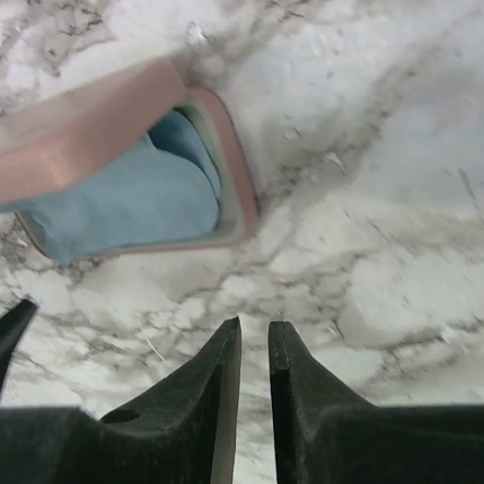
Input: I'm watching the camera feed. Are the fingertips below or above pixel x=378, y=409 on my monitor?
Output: above
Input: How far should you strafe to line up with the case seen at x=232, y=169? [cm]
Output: 1.0 left
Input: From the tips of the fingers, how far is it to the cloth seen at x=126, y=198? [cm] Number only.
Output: 12.4
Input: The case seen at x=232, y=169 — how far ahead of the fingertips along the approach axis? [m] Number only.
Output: 0.076
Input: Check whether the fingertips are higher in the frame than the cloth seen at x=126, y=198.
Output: no
